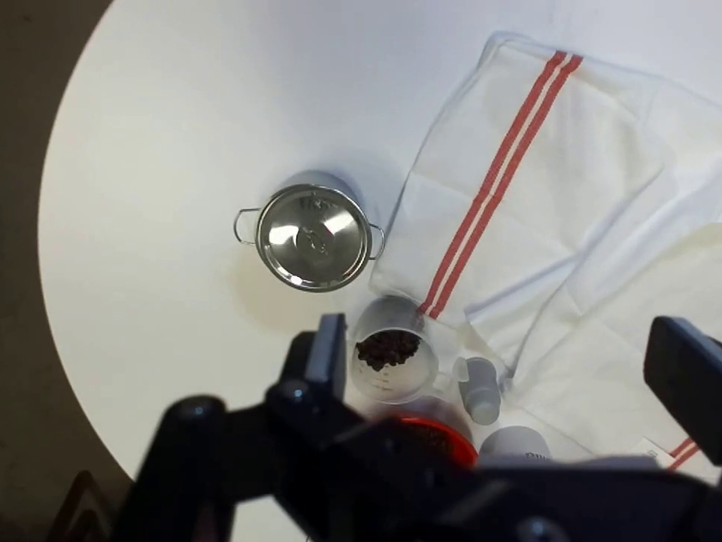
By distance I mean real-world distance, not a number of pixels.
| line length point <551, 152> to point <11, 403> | 149.3 centimetres |
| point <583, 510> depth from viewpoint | 8.5 centimetres |
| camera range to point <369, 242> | 48.9 centimetres |
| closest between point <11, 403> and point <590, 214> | Point <590, 214> |
